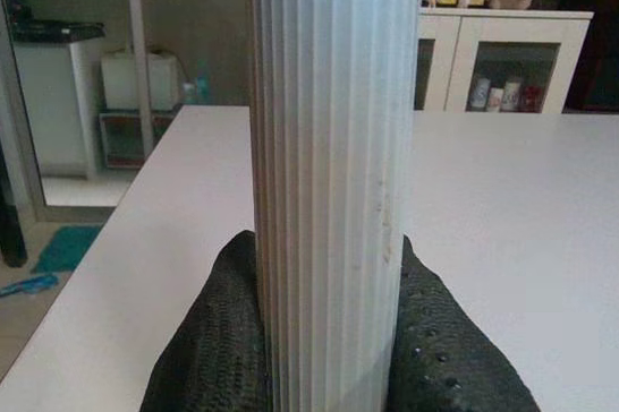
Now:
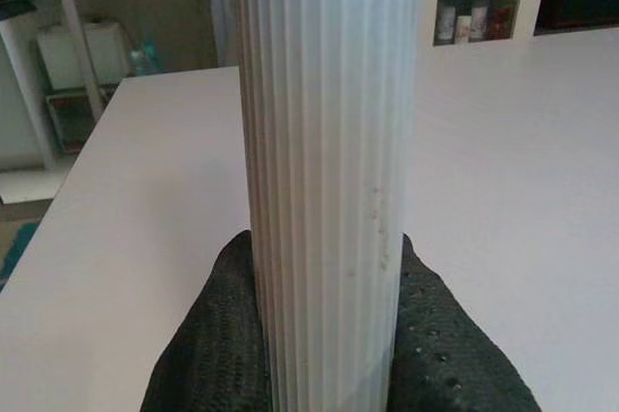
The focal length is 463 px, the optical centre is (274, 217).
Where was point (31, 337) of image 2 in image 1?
[113, 283]
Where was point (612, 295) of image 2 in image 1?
[570, 315]
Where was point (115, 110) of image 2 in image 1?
[177, 129]
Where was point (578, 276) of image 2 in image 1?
[546, 299]
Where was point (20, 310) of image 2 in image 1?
[104, 264]
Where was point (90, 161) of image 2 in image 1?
[157, 166]
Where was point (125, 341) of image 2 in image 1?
[184, 295]
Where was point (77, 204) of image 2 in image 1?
[147, 197]
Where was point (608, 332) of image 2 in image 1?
[559, 338]
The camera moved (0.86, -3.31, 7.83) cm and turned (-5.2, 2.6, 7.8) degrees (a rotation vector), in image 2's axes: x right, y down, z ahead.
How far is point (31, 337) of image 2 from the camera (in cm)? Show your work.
Match in image 1: (113, 283)
Lens distortion: small
Corrected for the turn = (113, 283) rotated by (5.2, -2.6, -7.8) degrees = (99, 264)
Shift in y = 264 − 337 = -73 px
Pixels from centre = 264 − 217 = 47 px
Depth = (focal length × move down − pixels from centre × move ahead) / shift = (463 × (-3.31) − 47 × 7.83) / (-73) = (-1532.53 − 368.01) / (-73) = -1900.54 / (-73) = 26.0 cm
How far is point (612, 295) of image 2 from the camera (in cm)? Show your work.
Match in image 1: (570, 315)
Lens distortion: small
Corrected for the turn = (570, 315) rotated by (5.2, -2.6, -7.8) degrees = (546, 232)
Shift in x = 546 − 612 = -66 px
Pixels from centre = 546 − 274 = 272 px
Depth = (focal length × move right − pixels from centre × move ahead) / shift = (463 × 0.86 − 272 × 7.83) / (-66) = (398.18 − 2129.76) / (-66) = -1731.58 / (-66) = 26.2 cm
